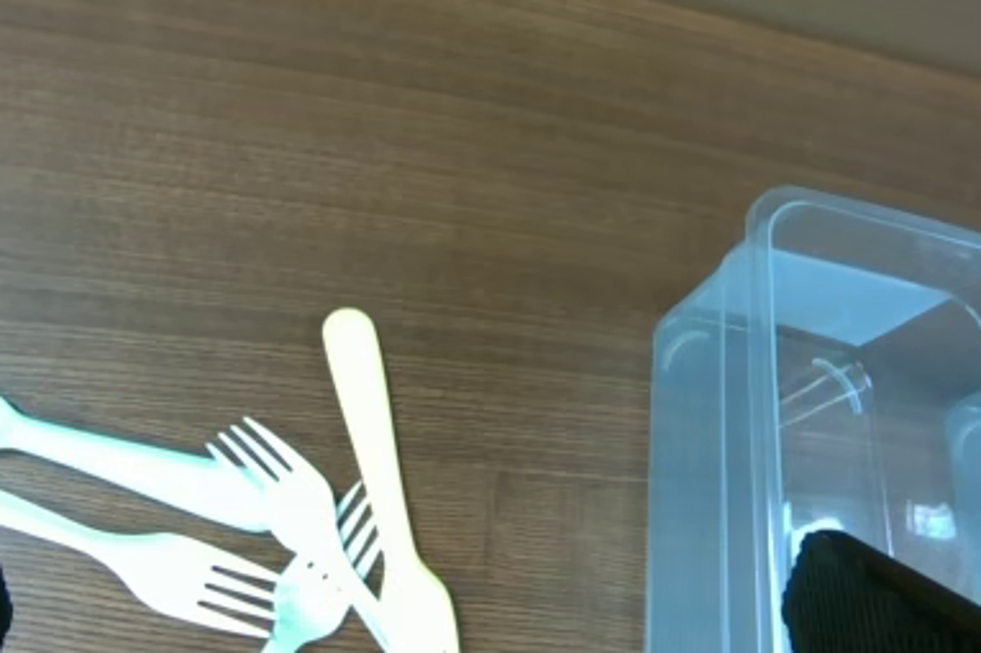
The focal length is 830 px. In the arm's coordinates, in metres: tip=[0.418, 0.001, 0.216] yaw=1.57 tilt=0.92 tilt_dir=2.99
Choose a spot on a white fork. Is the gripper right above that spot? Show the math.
White fork: at (313, 605)
Where the gripper would land: (275, 640)
Gap right in the picture: about 0.013 m
Gap up in the picture: about 0.012 m
Picture right, in the arm's axes = (cos(yaw), sin(yaw)) = (cos(1.57), sin(1.57)) = (0.001, 1.000)
Picture up, in the arm's axes = (-sin(yaw), cos(yaw)) = (-1.000, 0.001)
Move = gap right * picture right + gap up * picture up = 0.013 * (0.001, 1.000) + 0.012 * (-1.000, 0.001) = (-0.012, 0.013) m
Target = tip + move = (0.418, 0.001) + (-0.012, 0.013) = (0.406, 0.014) m
Distance to move = sqrt((-0.012)^2 + 0.013^2) = 0.018 m
Lined up (within 0.02 m)? 0.018 < 0.02, so yes
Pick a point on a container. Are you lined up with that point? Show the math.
Container: at (849, 346)
Where the gripper would land: (275, 640)
Gap right in the picture: about 0.257 m
Gap up in the picture: about 0.129 m
Picture right, in the arm's axes = (cos(yaw), sin(yaw)) = (cos(1.57), sin(1.57)) = (0.001, 1.000)
Picture up, in the arm's axes = (-sin(yaw), cos(yaw)) = (-1.000, 0.001)
Move = gap right * picture right + gap up * picture up = 0.257 * (0.001, 1.000) + 0.129 * (-1.000, 0.001) = (-0.129, 0.257) m
Target = tip + move = (0.418, 0.001) + (-0.129, 0.257) = (0.289, 0.258) m
Distance to move = sqrt((-0.129)^2 + 0.257^2) = 0.288 m
Lined up (within 0.02 m)? 0.288 >= 0.02, so no
